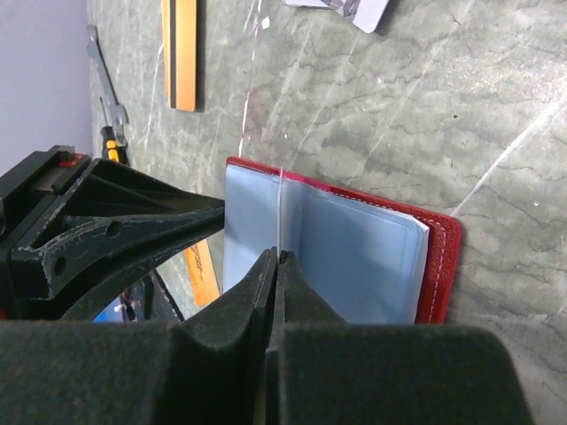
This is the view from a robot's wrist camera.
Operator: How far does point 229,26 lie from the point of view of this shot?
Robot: 23.1 centimetres.
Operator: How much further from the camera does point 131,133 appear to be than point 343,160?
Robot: 28.1 centimetres.
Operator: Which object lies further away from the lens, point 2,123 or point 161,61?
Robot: Point 2,123.
